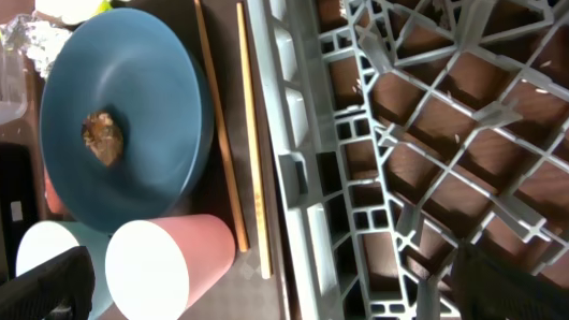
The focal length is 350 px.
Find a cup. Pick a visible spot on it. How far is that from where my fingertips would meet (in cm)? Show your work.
Where the fingertips would meet: at (273, 274), depth ~ 9.5 cm
Cup: at (169, 253), depth ~ 23.8 cm
Ahead = object depth - fingertip depth = 23.8 - 9.5 = 14.3 cm
Right of the fingertips ~ -7.2 cm
Down from the fingertips ~ 3.9 cm
Distance = sqrt(ahead**2 + right**2 + down**2) = sqrt(14.3**2 + (-7.2)**2 + 3.9**2) = 16.5 cm
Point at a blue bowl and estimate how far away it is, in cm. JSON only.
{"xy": [126, 72], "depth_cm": 35.9}
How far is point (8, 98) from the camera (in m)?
0.42
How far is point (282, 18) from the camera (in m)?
0.22
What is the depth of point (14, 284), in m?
0.07
